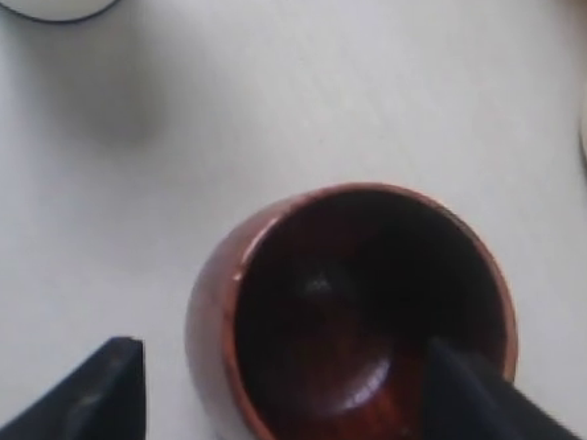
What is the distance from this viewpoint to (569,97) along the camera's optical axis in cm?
25.0

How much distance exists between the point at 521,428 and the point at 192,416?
0.13m

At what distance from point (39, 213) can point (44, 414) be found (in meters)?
0.13

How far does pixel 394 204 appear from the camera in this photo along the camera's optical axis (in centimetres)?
15.0

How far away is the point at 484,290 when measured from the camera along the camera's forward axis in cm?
14.9

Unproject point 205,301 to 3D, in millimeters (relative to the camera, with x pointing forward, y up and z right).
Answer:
(153, -19, -21)

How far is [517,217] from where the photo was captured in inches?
9.33

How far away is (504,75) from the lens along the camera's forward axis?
0.25m

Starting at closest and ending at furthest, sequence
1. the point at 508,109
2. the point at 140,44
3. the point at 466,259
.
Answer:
the point at 466,259
the point at 140,44
the point at 508,109

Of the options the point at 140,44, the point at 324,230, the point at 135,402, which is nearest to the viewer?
the point at 135,402

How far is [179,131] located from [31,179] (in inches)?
1.92

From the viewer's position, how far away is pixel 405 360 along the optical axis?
0.601 feet

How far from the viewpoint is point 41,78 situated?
0.694ft

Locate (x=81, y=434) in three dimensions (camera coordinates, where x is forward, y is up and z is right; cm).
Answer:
(8.4, -2.7, -2.7)

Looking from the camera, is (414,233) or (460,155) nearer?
(414,233)

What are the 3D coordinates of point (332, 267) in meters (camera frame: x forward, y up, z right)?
(0.194, -0.014, 0.012)

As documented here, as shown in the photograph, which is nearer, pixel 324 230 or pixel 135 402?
pixel 135 402

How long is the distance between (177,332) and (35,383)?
4.4cm

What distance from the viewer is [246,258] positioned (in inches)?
5.36

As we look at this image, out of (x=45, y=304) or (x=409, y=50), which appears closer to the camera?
(x=45, y=304)

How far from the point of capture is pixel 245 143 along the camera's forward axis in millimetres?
221

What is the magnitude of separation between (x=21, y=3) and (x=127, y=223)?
7.6 centimetres
